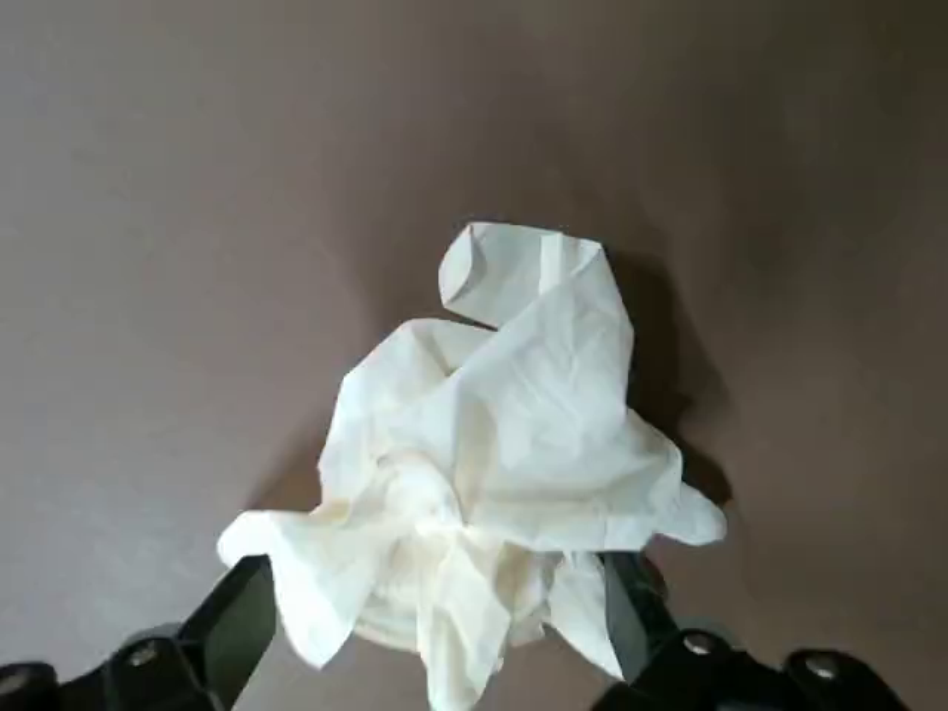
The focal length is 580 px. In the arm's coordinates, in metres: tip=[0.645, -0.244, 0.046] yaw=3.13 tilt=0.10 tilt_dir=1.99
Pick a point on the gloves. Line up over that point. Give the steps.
Gloves: at (474, 459)
Going straight down, the gripper lands at: (444, 544)
Offset right in the image: about 0.009 m
Offset up in the image: about 0.028 m
Image right, in the arm's axes = (cos(yaw), sin(yaw)) = (cos(3.13), sin(3.13)) = (-1.000, 0.012)
Image up, in the arm's axes = (-sin(yaw), cos(yaw)) = (-0.012, -1.000)
Move = offset right * image right + offset up * image up = 0.009 * (-1.000, 0.012) + 0.028 * (-0.012, -1.000) = (-0.009, -0.028) m
Target = tip + move = (0.645, -0.244) + (-0.009, -0.028) = (0.636, -0.272) m
Distance to move = sqrt((-0.009)^2 + (-0.028)^2) = 0.029 m
Lined up to begin with (within 0.02 m)? 0.029 >= 0.02, so no
